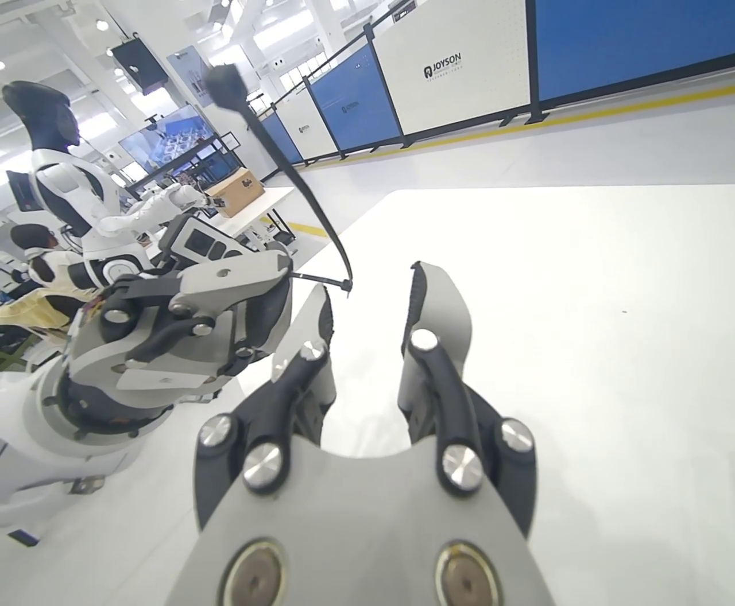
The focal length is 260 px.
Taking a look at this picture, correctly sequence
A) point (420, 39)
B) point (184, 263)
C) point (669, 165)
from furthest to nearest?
point (420, 39) > point (669, 165) > point (184, 263)

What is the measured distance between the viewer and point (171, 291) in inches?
4.57

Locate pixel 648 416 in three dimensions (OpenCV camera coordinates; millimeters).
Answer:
(204, 101, 197)

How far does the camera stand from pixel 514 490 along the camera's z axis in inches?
2.30

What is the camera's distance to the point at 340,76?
3.00 meters

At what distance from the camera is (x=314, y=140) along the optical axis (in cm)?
407.6

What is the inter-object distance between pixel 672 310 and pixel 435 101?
9.893 ft

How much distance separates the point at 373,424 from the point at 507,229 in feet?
1.15

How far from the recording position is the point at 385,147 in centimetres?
336.0

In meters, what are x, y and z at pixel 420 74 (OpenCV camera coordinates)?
(0.353, -2.046, 2.475)

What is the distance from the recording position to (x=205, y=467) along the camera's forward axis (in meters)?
0.06

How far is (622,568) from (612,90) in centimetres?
269.7

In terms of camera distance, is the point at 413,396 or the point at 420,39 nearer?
the point at 413,396

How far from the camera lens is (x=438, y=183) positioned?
2103 millimetres

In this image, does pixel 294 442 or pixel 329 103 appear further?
pixel 329 103

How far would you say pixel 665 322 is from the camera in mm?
232

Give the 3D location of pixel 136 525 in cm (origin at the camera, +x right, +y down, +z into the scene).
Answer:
(-112.2, 109.4, 114.8)

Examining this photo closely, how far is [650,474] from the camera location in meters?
0.18

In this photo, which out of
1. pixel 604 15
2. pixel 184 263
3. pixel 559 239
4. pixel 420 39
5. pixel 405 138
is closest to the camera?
pixel 184 263

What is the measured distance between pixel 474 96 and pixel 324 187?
195.1 centimetres

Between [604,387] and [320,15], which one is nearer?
[604,387]

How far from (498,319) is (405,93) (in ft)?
10.36

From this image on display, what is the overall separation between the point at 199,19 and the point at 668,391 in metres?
6.13
